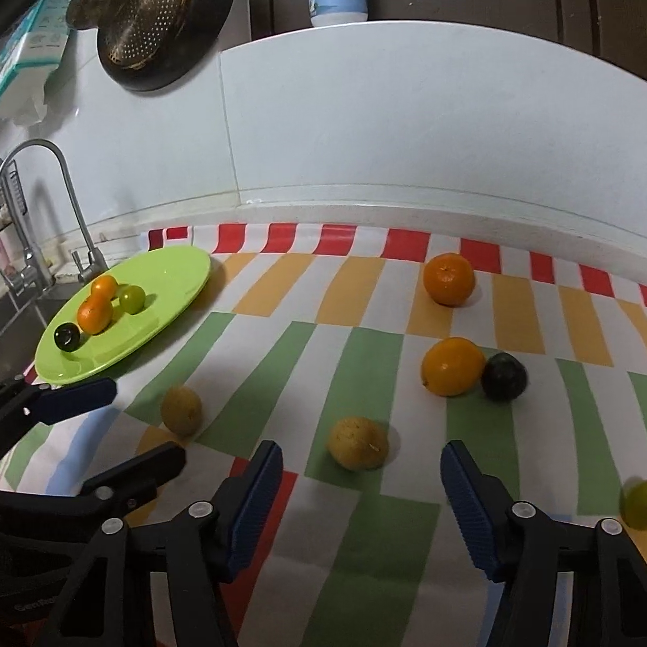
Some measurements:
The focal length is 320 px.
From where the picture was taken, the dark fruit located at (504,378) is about 167 mm away.
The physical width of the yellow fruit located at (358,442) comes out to 28 mm.
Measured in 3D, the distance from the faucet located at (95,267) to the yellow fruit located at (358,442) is 452 mm.
